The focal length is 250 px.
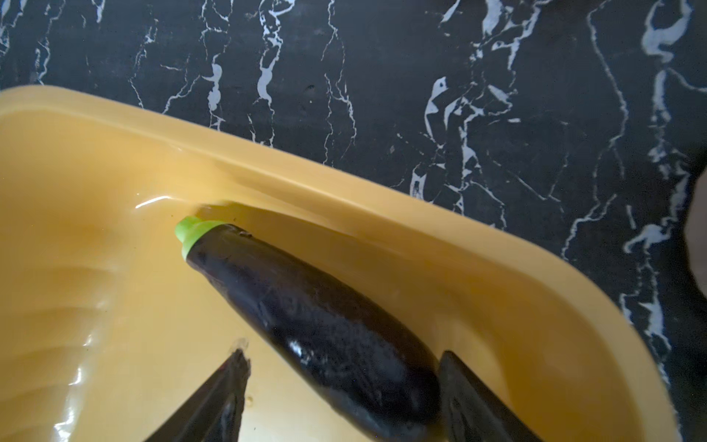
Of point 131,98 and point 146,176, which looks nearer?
point 146,176

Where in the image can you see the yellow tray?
[496,268]

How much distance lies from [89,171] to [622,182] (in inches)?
10.34

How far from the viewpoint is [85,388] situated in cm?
14.5

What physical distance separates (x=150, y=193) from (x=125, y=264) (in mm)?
43

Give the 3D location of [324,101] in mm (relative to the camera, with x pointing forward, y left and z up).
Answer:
(151, 12, 70)

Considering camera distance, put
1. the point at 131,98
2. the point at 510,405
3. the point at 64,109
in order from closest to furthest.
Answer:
the point at 64,109, the point at 510,405, the point at 131,98

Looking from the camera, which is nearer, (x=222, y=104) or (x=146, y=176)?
(x=146, y=176)

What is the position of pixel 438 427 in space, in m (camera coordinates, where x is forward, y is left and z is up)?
(0.080, -0.031, -0.062)

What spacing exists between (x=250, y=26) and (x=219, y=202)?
111mm

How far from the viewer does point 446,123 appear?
0.142m

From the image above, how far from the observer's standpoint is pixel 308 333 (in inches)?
3.44

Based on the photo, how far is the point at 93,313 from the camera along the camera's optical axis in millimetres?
142

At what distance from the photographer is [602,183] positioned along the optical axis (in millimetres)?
129

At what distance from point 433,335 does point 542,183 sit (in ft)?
0.313

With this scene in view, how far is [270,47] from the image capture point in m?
0.159

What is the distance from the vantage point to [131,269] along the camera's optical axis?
14.6 cm

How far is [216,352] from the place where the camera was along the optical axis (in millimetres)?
135
